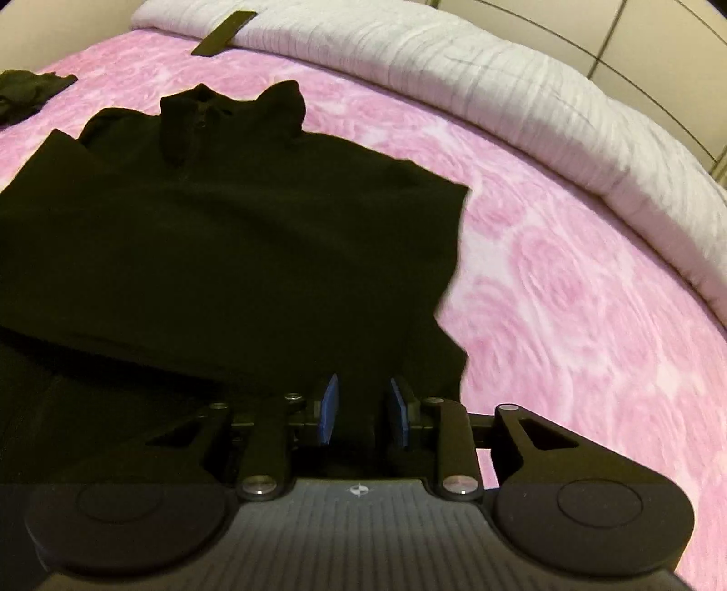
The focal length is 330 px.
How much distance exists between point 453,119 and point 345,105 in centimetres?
17.0

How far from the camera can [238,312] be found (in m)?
0.20

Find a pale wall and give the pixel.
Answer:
[636,40]

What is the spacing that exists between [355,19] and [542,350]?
2.053ft

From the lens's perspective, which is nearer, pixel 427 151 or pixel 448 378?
pixel 448 378

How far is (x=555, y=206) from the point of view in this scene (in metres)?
0.37

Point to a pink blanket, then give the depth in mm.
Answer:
[568, 290], 281 mm

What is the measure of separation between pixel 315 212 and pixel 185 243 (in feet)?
0.33

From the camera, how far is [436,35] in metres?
0.42

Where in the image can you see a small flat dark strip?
(222,34)

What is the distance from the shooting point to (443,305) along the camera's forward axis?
238 mm

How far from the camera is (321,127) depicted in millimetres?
353

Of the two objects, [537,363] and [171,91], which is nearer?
[537,363]

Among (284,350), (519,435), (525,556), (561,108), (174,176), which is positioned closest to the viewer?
(525,556)

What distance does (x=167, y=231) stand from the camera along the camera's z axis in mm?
220

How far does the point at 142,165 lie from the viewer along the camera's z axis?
0.860ft

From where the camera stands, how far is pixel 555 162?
0.40 meters

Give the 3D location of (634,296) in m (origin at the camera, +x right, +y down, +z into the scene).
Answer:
(0.337, -0.018, 0.309)

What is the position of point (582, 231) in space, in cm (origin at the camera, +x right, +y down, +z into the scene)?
(28.4, -10.0, 35.1)

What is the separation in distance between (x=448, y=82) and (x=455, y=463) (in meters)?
0.52
